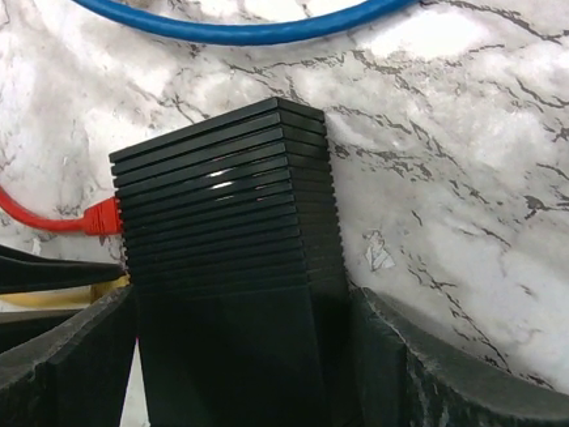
true distance the spot at pixel (x=101, y=347) to the spot at pixel (x=479, y=314): 9.6 centimetres.
nearer the camera, the spot at pixel (x=396, y=98) or the spot at pixel (x=101, y=347): The spot at pixel (x=101, y=347).
the spot at pixel (x=479, y=314) z-depth: 13.7 centimetres.
depth to the spot at pixel (x=262, y=387): 13.6 centimetres.
the spot at pixel (x=399, y=12) z-depth: 14.8 centimetres.
depth reading for the spot at pixel (x=186, y=333): 14.8 centimetres.
spatial distance the spot at pixel (x=396, y=98) to the spot at pixel (x=399, y=12): 2.4 centimetres.
